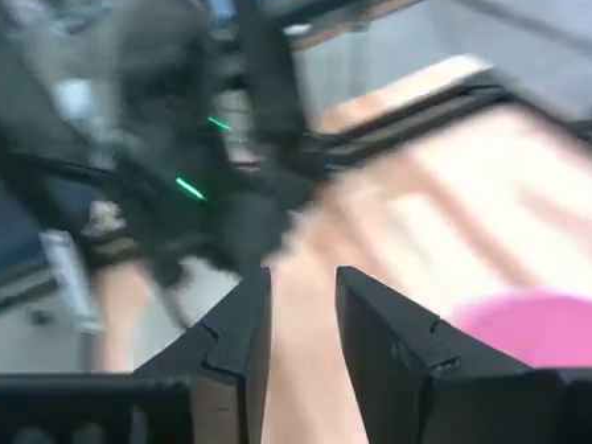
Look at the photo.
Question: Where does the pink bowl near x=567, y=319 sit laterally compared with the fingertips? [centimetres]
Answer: 18.3 centimetres right

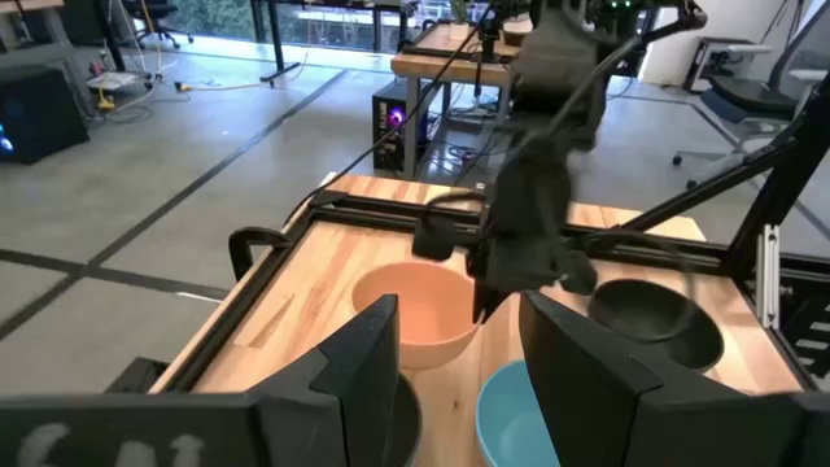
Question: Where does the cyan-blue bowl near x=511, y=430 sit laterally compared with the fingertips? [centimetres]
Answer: 8.5 centimetres right

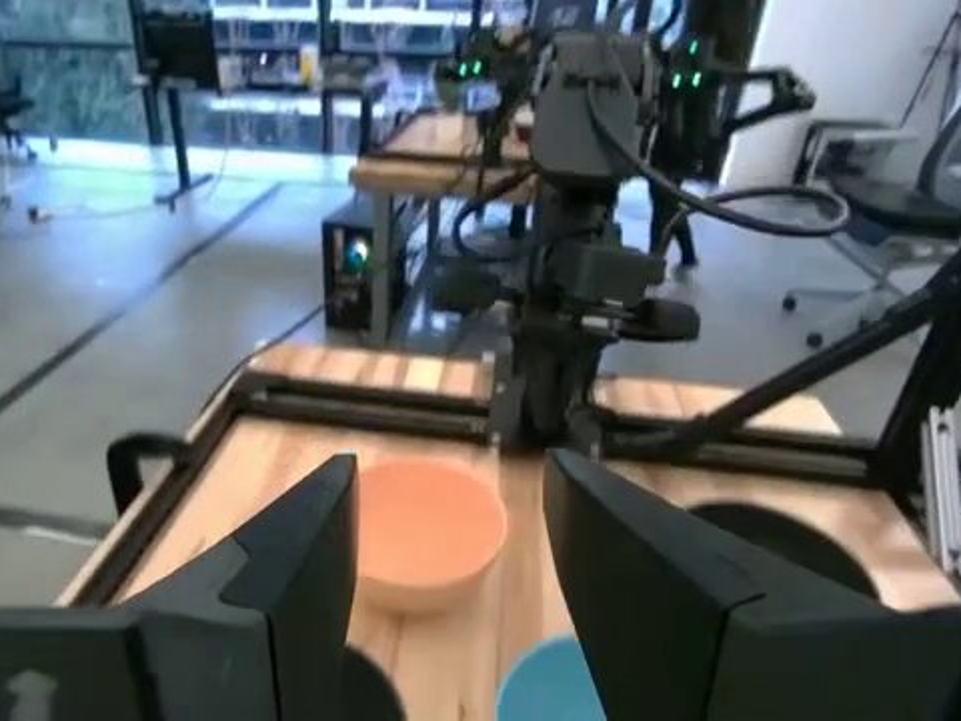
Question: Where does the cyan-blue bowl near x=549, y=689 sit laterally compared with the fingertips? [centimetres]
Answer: 9.7 centimetres right

